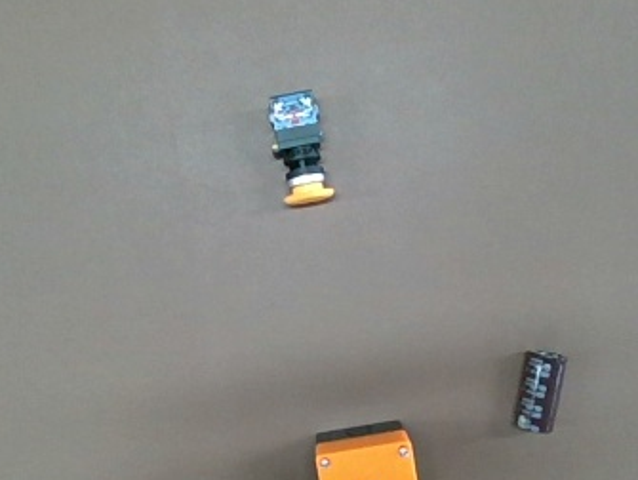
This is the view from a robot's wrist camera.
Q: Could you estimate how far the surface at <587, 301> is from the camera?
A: around 23.3 inches
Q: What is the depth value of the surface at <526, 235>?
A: around 23.3 inches
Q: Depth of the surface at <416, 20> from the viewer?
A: around 23.1 inches
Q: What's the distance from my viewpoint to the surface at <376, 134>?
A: around 23.2 inches
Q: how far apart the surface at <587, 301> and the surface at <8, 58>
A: around 19.5 inches
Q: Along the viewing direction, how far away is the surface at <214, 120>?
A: around 23.1 inches
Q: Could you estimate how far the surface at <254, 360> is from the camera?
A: around 23.3 inches
